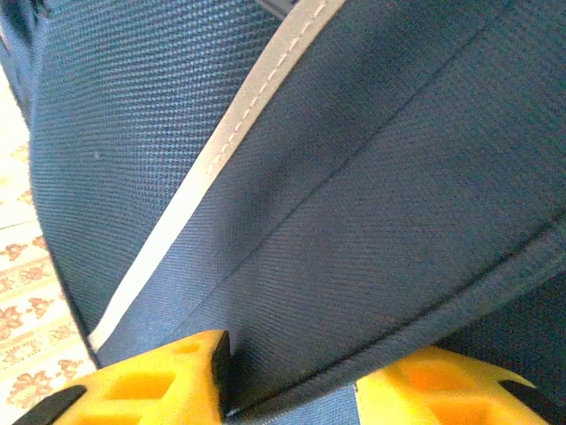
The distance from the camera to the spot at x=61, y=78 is 12 centimetres.
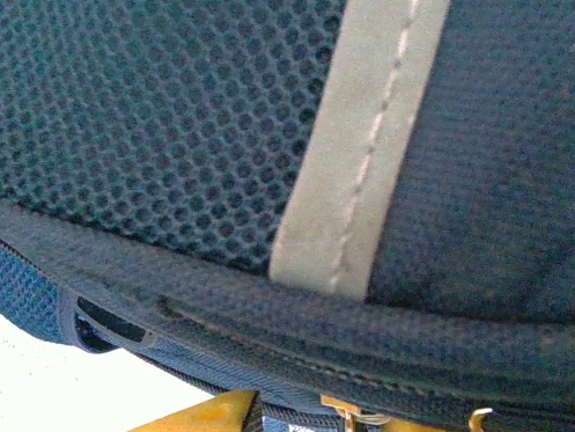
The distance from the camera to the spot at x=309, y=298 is 6 centimetres.
